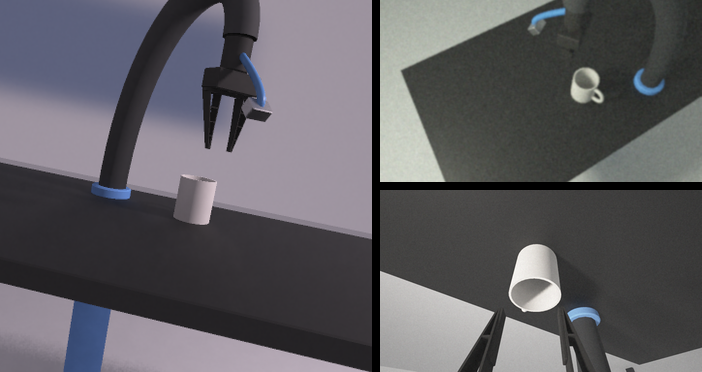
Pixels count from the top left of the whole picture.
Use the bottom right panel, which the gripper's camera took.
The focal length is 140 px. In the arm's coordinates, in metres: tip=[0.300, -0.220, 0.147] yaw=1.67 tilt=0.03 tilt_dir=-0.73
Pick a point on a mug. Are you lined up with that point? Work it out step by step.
Mug: at (535, 288)
Where the gripper would land: (537, 234)
Offset right in the picture ≈ -0.006 m
Offset up in the picture ≈ -0.088 m
Picture right, in the arm's axes = (cos(yaw), sin(yaw)) = (cos(1.67), sin(1.67)) = (-0.099, 0.995)
Picture up, in the arm's axes = (-sin(yaw), cos(yaw)) = (-0.995, -0.099)
Move = offset right × picture right + offset up × picture up = -0.006 × (-0.099, 0.995) + (-0.088) × (-0.995, -0.099) = (0.088, 0.003) m
New position = tip + move = (0.300, -0.220) + (0.088, 0.003) = (0.388, -0.217) m
Distance to move = √(0.088² + 0.003²) = 0.088 m
Lined up (within 0.02 m)? 0.088 ≥ 0.02, so no
